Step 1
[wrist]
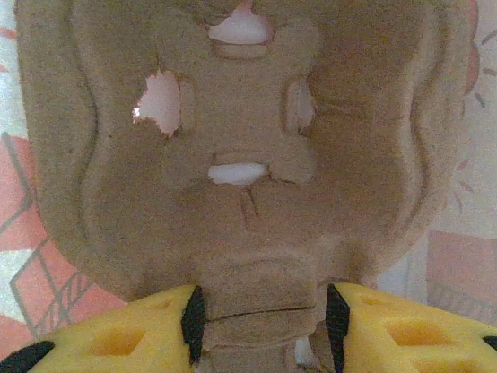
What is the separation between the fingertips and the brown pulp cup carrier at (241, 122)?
5.4 centimeters.
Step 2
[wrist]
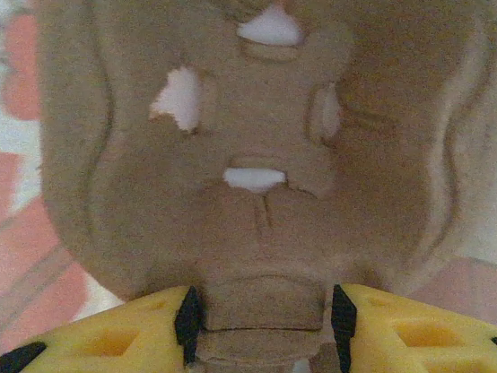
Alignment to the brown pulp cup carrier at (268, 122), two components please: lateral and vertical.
0.1 centimeters right, then 3.8 centimeters up.
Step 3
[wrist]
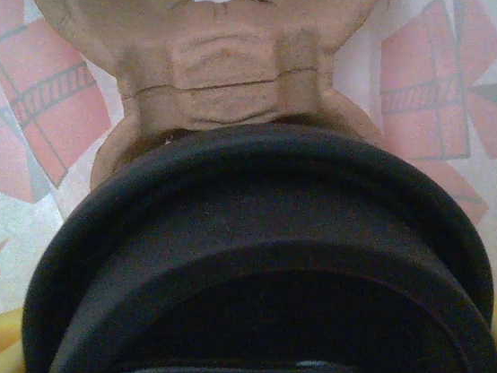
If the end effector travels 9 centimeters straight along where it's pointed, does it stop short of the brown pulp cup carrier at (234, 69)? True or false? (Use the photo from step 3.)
False.
